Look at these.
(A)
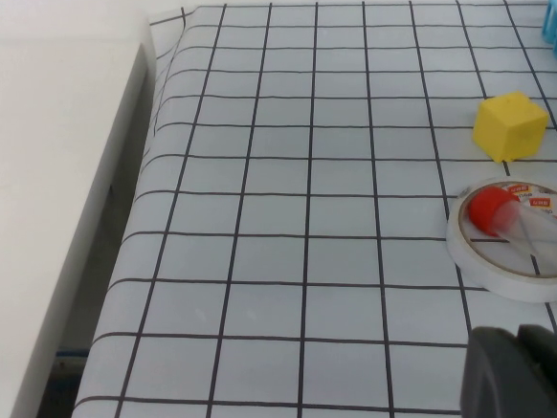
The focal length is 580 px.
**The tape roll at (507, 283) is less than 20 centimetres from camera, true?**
nope

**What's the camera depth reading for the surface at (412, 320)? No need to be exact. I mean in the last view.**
36 centimetres

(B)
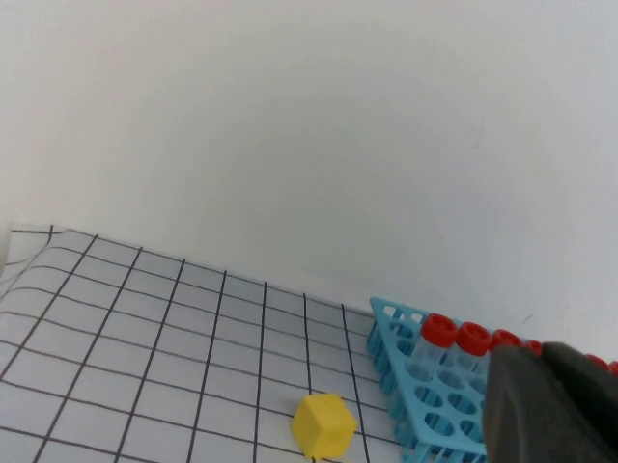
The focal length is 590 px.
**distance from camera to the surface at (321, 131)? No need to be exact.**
65 centimetres

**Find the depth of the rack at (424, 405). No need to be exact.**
51 centimetres

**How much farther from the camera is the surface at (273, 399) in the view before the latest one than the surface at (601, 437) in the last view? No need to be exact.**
24 centimetres

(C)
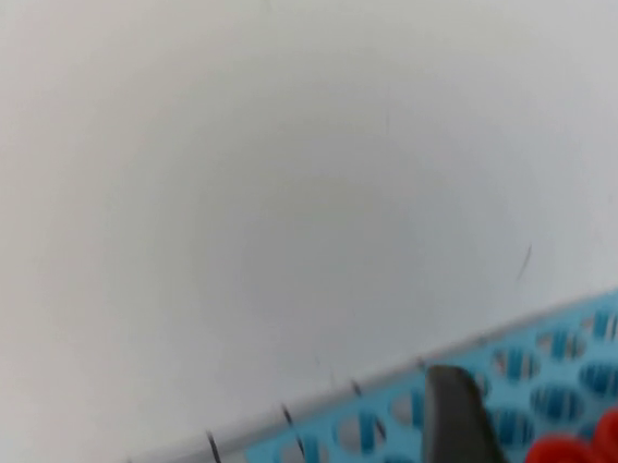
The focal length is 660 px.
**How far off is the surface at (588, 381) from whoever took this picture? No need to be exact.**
34 centimetres

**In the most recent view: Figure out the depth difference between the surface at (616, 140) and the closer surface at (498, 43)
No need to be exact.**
6 centimetres

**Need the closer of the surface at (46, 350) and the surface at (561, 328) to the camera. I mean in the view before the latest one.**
the surface at (46, 350)

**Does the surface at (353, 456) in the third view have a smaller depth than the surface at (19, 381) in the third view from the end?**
yep

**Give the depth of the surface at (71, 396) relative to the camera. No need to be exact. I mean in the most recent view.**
40 centimetres

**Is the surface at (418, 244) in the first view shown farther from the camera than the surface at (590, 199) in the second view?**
nope

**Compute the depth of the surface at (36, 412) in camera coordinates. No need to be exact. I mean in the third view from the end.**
39 centimetres

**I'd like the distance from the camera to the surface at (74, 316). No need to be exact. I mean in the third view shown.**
37 centimetres

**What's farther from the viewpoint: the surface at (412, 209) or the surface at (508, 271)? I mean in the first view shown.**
the surface at (412, 209)

